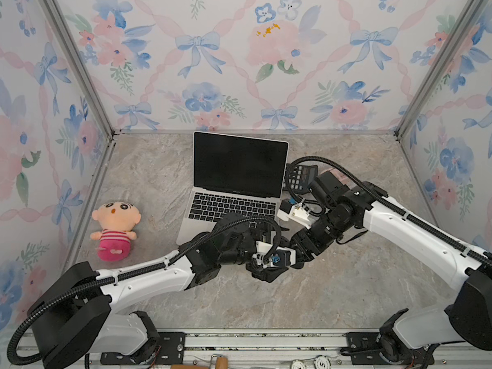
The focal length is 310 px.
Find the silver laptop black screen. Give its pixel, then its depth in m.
(250, 187), 1.037 m
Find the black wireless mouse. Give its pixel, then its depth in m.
(268, 274), 0.696 m
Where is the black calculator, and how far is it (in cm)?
(300, 176), 106.1 cm
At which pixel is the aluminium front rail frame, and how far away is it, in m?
(268, 360), 0.744 m
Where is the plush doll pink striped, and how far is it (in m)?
(117, 221), 0.898 m
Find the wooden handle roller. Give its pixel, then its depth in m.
(218, 366), 0.715 m
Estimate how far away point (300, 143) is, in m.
1.195
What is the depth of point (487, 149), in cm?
83.1
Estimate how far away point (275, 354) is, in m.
0.751
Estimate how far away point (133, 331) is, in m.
0.613
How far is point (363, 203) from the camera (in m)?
0.570
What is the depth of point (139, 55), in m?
1.007
